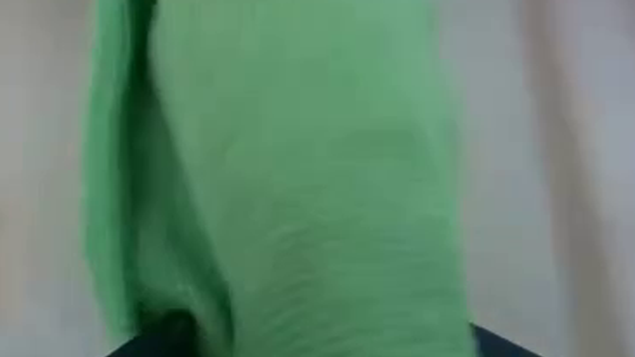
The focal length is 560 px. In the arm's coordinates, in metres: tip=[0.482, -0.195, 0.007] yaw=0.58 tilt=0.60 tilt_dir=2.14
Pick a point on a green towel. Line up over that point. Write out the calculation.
Green towel: at (273, 155)
Going straight down, the gripper lands at: (301, 335)
Gap right in the image ≈ -0.007 m
Gap up in the image ≈ 0.026 m
Image right, in the arm's axes = (cos(yaw), sin(yaw)) = (cos(0.58), sin(0.58)) = (0.836, 0.548)
Image up, in the arm's axes = (-sin(yaw), cos(yaw)) = (-0.548, 0.836)
Move = gap right × image right + gap up × image up = -0.007 × (0.836, 0.548) + 0.026 × (-0.548, 0.836) = (-0.020, 0.018) m
New position = tip + move = (0.482, -0.195) + (-0.020, 0.018) = (0.462, -0.177) m
Distance to move = √((-0.020)² + 0.018²) = 0.027 m
Lined up before the move (within 0.02 m)? 0.027 ≥ 0.02, so no
